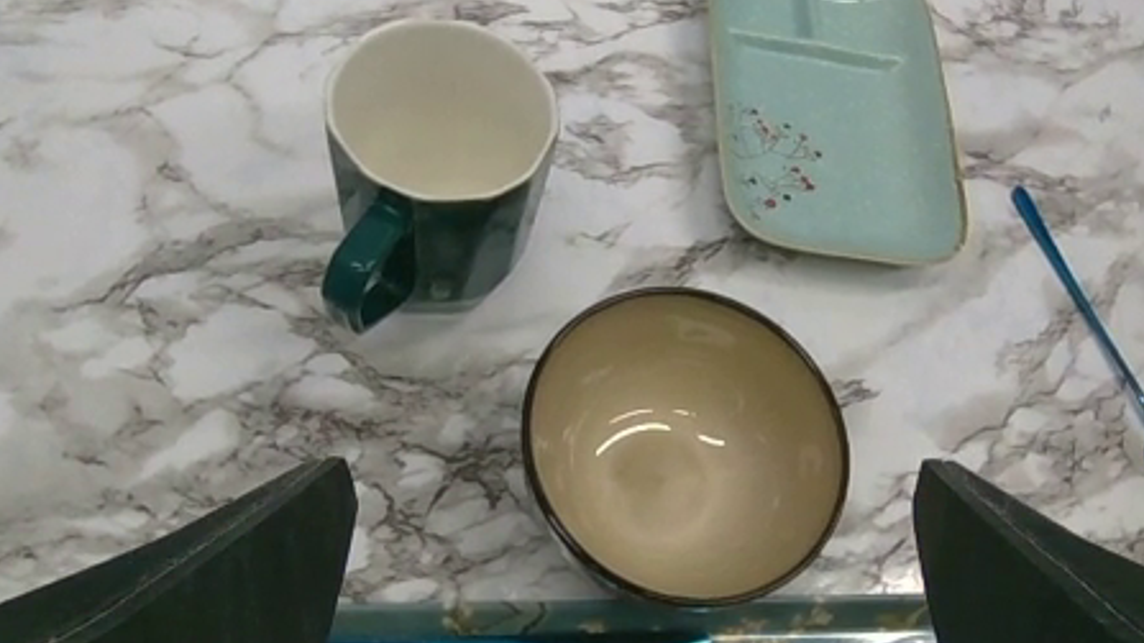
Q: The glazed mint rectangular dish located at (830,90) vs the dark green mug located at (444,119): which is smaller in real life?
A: The dark green mug.
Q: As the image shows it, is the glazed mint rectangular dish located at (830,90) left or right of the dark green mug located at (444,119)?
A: Right.
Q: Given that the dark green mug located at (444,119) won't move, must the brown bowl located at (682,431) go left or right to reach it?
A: Left.
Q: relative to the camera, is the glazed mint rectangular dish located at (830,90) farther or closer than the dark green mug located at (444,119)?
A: Farther.
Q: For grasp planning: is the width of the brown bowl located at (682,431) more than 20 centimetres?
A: No.
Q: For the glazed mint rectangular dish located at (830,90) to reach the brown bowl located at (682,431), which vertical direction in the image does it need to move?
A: Down.
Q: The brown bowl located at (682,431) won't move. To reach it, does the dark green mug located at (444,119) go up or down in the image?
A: Down.
